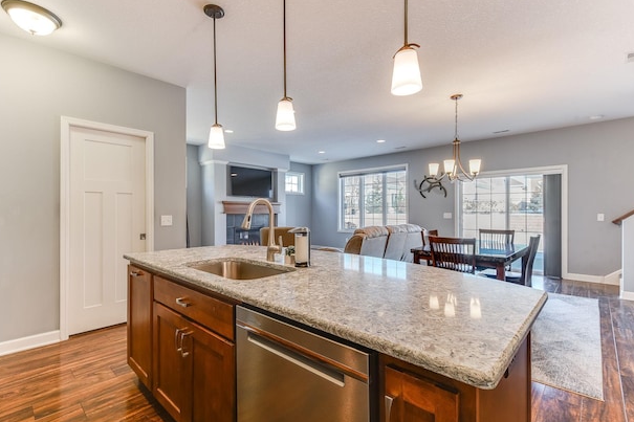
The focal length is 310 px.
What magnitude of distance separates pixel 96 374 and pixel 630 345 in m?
4.36

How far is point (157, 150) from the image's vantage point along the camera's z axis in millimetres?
3286

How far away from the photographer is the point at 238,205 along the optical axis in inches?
253

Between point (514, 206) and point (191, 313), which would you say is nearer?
point (191, 313)

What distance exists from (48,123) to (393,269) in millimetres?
3102

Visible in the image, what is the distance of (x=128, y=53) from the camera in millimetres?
2742

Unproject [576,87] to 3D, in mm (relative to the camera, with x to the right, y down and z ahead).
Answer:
(2925, -1393, 3536)

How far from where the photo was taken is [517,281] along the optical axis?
3.60 m

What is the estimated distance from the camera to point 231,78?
3261 mm

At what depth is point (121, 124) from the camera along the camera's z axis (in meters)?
3.03

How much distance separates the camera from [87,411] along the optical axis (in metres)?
1.78

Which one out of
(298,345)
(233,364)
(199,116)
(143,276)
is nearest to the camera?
(298,345)

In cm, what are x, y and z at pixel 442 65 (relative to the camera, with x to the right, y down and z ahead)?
(121, -140, 300)

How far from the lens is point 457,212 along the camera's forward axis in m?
6.41

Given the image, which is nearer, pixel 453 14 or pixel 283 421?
pixel 283 421

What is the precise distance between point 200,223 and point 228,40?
461 cm

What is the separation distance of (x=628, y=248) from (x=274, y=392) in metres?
5.14

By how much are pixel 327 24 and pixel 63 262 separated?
3018mm

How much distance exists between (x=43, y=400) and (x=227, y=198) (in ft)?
15.5

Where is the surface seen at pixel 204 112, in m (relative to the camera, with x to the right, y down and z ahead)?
(-1.60, -1.40, 4.37)

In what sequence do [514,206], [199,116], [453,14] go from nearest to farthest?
[453,14]
[199,116]
[514,206]

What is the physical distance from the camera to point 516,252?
355cm

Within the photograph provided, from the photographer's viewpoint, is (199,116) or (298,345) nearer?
(298,345)
